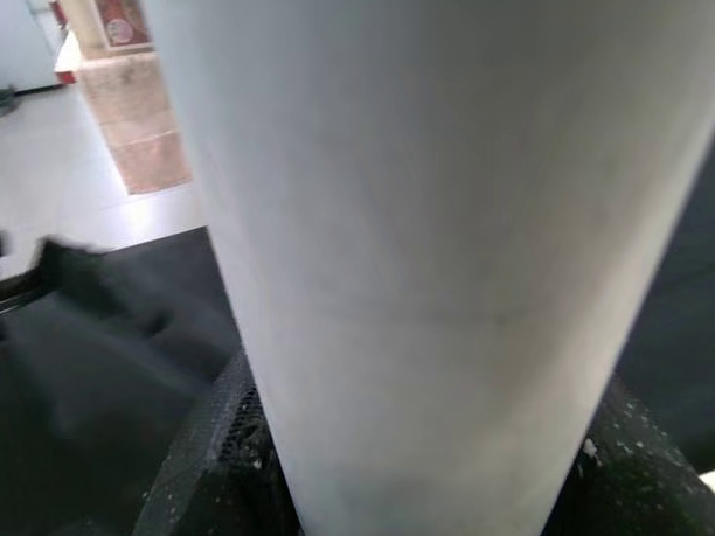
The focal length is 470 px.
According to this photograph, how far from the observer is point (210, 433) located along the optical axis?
63 millimetres

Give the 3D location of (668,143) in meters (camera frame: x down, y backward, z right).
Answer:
(-0.011, -0.042, 0.028)

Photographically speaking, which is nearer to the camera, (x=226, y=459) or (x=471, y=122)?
(x=471, y=122)

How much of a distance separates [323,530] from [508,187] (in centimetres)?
5.2

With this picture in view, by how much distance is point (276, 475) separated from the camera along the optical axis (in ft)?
0.202

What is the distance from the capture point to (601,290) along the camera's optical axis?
1.95 inches

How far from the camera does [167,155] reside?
0.629 metres

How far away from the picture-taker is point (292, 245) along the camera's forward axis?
48 millimetres

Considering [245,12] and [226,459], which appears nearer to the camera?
[245,12]

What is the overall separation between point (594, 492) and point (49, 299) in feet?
1.065

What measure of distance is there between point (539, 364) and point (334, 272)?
26mm

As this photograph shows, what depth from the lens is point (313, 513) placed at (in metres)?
0.063

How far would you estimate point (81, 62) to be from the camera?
0.546m

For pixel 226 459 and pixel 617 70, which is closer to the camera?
pixel 617 70

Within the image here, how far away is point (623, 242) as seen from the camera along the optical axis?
0.047m

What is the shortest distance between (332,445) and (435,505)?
0.014 metres

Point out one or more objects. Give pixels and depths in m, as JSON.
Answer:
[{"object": "leg", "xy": [432, 225], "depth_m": 0.044}]

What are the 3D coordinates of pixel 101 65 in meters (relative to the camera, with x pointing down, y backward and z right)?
(-0.235, -0.543, -0.298)
